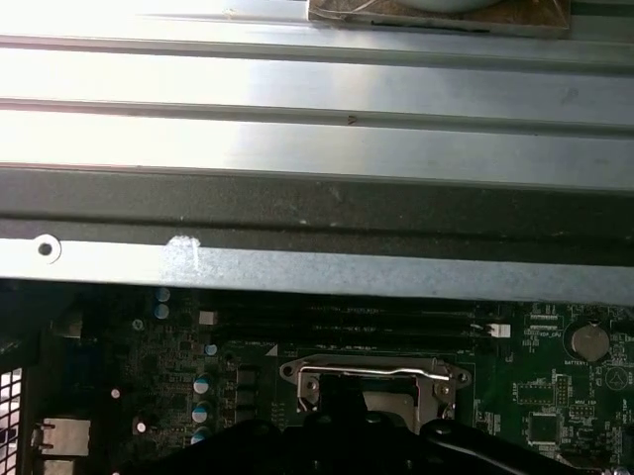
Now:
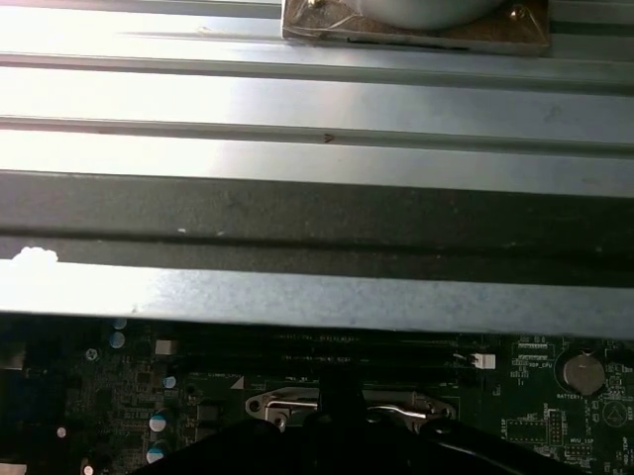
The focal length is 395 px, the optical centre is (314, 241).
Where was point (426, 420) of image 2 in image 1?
[445, 383]
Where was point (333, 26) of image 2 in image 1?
[358, 8]
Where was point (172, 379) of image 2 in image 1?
[214, 347]
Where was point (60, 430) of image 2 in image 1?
[114, 392]
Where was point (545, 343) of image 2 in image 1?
[555, 315]
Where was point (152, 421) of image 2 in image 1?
[195, 384]
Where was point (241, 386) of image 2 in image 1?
[275, 353]
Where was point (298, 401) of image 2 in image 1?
[328, 366]
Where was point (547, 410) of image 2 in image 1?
[555, 375]
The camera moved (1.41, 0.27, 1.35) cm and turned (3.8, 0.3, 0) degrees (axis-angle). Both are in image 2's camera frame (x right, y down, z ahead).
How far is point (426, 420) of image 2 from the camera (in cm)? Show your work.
Same point in image 1: (445, 383)
Lens distortion: small
With the camera's turn undone = (445, 383) rotated by (-3.8, -0.3, 0) degrees = (446, 413)
Disparity in x = 446 - 426 = 20 px
Pixels from centre = 446 - 314 = 132 px
Depth = (focal length × move right - pixels from centre × move ahead) / disparity = (395 × 1.41 - 132 × 1.35) / 20 = (556.95 - 178.2) / 20 = 378.75 / 20 = 18.9 cm
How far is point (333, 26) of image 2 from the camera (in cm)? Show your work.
Same point in image 1: (358, 8)
Lens distortion: small
With the camera's turn undone = (358, 8) rotated by (-3.8, -0.3, 0) degrees = (354, 42)
Disparity in x = 354 - 333 = 21 px
Pixels from centre = 354 - 314 = 40 px
Depth = (focal length × move right - pixels from centre × move ahead) / disparity = (395 × 1.41 - 40 × 1.35) / 21 = (556.95 - 54) / 21 = 502.95 / 21 = 23.9 cm
